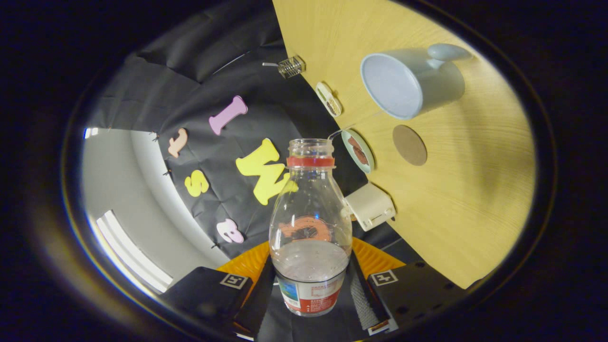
Comparing how far the round brown coaster at (409, 145) and point (256, 137) are from the camera, the farther is point (256, 137).
In this image, the depth of point (252, 221) is roughly 972 millimetres.
For the white box at (371, 206) versus point (205, 182), the deeper object is point (205, 182).
Point (226, 108) is at a depth of 800 millimetres.
Between point (259, 209) and point (381, 128), the one that comes first in depth is point (381, 128).
From the viewpoint of this photo, point (328, 211) is 92 millimetres away.
